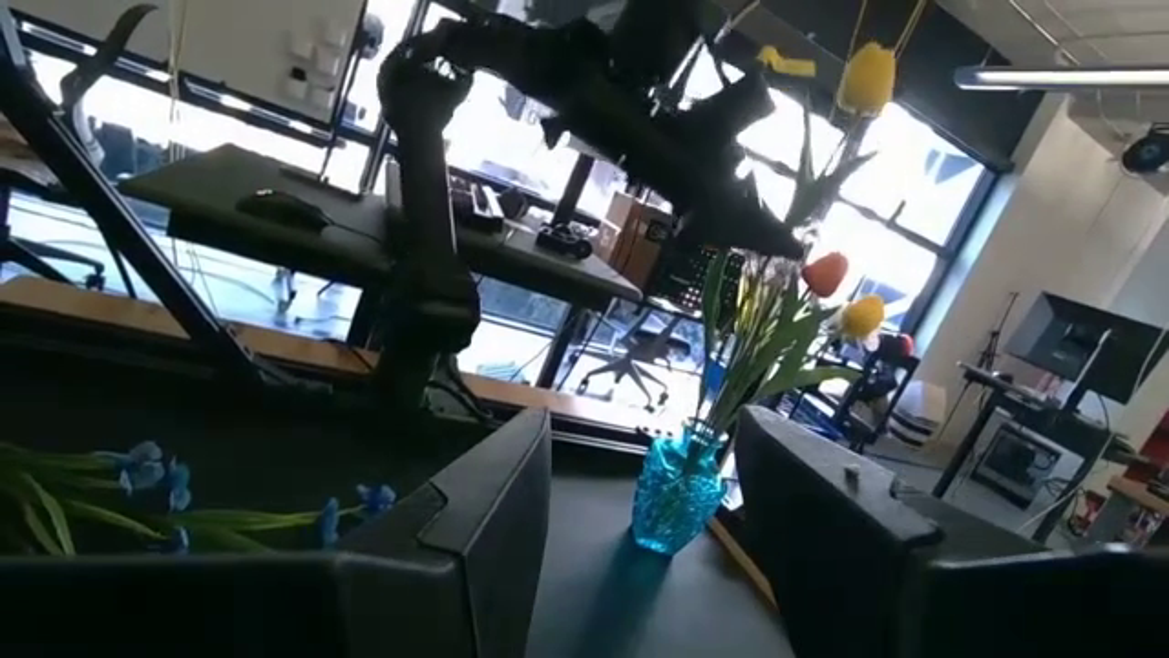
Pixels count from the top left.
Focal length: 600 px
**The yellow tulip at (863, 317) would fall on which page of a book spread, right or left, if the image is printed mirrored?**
Left.

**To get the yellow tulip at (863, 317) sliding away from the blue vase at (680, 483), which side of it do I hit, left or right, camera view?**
Left.

